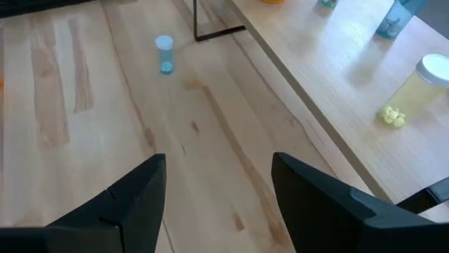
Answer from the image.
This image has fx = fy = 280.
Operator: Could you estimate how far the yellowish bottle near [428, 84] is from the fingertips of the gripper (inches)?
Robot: 7.0
